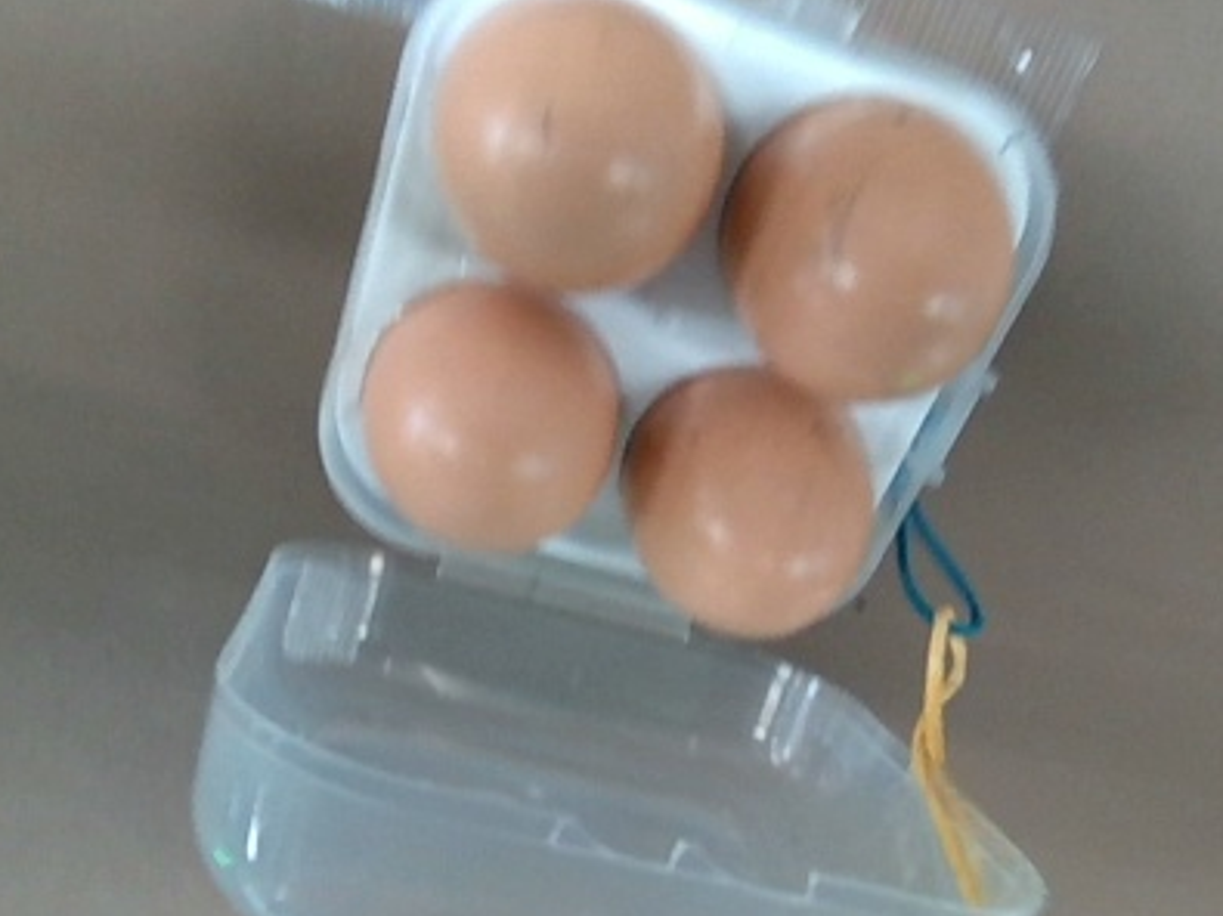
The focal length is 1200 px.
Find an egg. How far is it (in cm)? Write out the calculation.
Position in the image: (577, 125)
Edge pixels: (435, 140), (722, 140)
Size in the image = 722 - 435 = 287 px
Real size ≈ 4.0 cm
Distance from the camera = focal length · real size / size in the image = 1200 · 4.0 / 287 = 16.7 cm
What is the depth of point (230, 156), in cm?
20.6
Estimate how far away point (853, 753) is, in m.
0.242
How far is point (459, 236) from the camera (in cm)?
18.0
